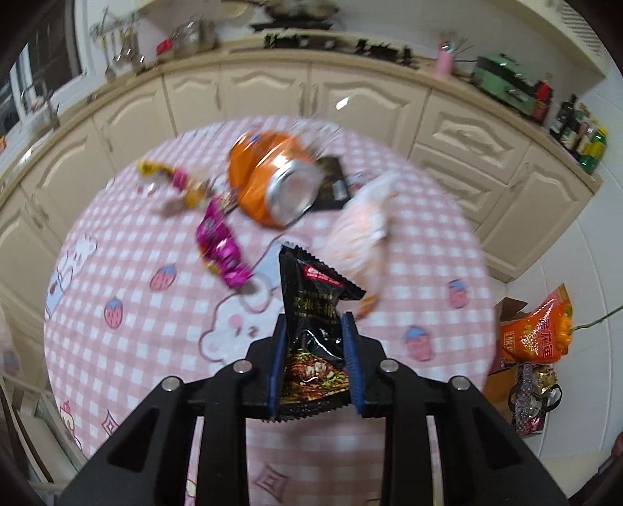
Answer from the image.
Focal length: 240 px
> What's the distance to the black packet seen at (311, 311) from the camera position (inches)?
That's 4.8 in.
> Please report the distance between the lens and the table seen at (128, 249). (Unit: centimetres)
It's about 20.8 cm away.
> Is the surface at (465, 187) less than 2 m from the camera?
Yes
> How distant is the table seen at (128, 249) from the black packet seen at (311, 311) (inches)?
~8.9 in
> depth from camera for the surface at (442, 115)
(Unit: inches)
That's 23.1 in.
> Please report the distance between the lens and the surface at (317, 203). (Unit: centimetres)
The depth is 24.4 cm.
